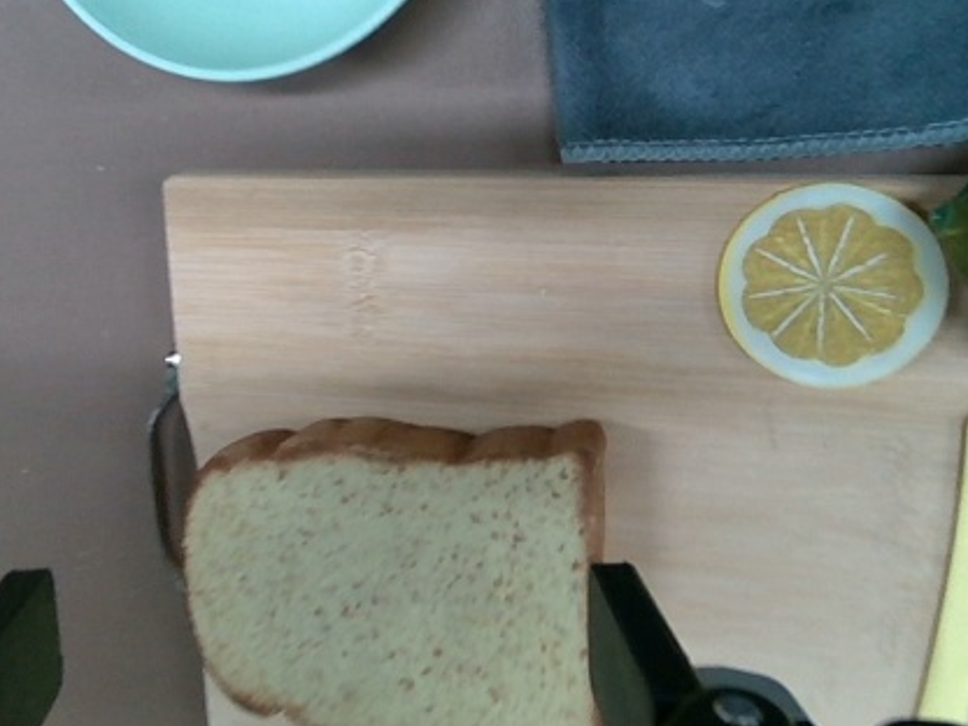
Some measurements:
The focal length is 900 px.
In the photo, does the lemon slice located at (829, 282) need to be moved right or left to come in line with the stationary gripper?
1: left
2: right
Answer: 1
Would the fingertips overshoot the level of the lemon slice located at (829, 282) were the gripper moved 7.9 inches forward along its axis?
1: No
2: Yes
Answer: 2
